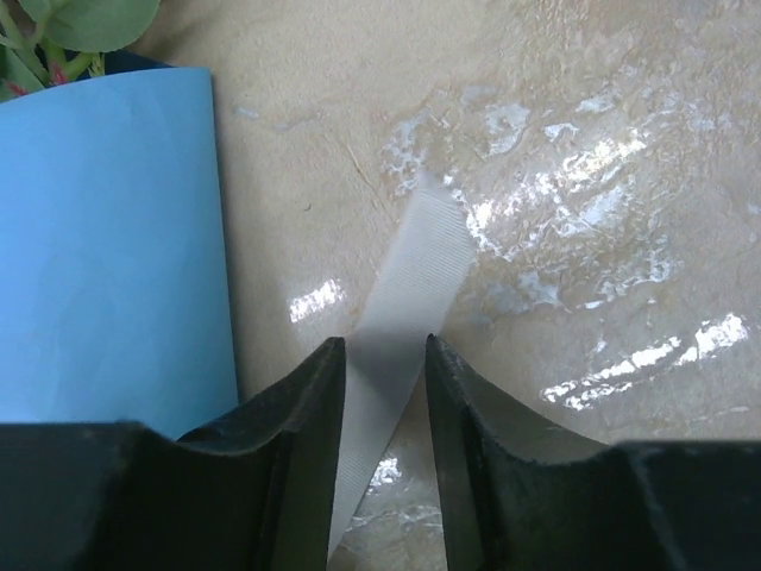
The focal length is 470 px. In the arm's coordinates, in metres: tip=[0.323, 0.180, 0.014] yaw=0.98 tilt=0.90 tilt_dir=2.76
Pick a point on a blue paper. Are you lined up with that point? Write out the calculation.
Blue paper: pixel (117, 332)
Spot straight below the gripper: (390, 347)
Offset right in the picture ≈ -0.059 m
Offset up in the picture ≈ 0.007 m
Picture right, in the arm's axes = (cos(yaw), sin(yaw)) = (cos(0.98), sin(0.98)) = (0.557, 0.830)
Picture up, in the arm's axes = (-sin(yaw), cos(yaw)) = (-0.830, 0.557)
Move = offset right · picture right + offset up · picture up = -0.059 · (0.557, 0.830) + 0.007 · (-0.830, 0.557) = (-0.039, -0.045) m
Target = tip + move = (0.323, 0.180) + (-0.039, -0.045) = (0.284, 0.135) m
Length of the move = √((-0.039)² + (-0.045)²) = 0.060 m
Lined up (within 0.02 m)? 0.060 ≥ 0.02, so no
